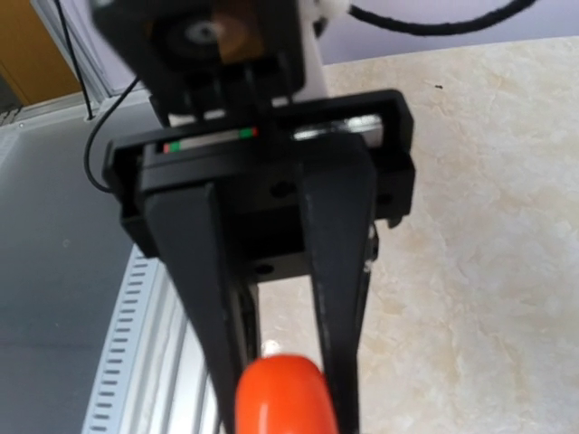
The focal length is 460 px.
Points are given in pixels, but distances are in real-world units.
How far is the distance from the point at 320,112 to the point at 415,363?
10.62 inches

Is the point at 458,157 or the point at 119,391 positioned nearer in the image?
the point at 119,391

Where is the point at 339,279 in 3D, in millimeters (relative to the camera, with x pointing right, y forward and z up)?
(14, 116, -16)

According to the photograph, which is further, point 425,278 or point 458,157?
point 458,157

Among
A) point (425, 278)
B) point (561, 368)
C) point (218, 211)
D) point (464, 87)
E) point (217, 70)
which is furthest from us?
point (464, 87)

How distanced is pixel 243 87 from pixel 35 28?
152.5cm

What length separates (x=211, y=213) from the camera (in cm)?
12.6

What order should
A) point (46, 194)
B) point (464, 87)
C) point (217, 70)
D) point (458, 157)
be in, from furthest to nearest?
point (46, 194), point (464, 87), point (458, 157), point (217, 70)

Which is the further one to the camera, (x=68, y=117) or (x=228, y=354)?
(x=68, y=117)

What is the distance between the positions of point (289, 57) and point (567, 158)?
446mm

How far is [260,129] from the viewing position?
13.9 cm

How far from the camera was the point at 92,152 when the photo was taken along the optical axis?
64.5 cm

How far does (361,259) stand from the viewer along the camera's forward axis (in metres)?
0.118

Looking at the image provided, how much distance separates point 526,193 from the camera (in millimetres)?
419

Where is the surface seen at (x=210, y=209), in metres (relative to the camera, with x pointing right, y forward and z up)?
(-0.021, 0.126, 0.002)

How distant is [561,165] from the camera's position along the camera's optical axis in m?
0.429

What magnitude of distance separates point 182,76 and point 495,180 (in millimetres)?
415

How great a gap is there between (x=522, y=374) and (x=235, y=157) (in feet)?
0.990

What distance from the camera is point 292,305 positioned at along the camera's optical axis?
0.409 m

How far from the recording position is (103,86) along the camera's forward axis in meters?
0.731

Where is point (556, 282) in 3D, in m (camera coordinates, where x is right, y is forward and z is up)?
(0.230, 0.355, -0.055)

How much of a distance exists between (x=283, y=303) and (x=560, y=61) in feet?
1.543

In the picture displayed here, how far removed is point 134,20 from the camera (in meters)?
0.076
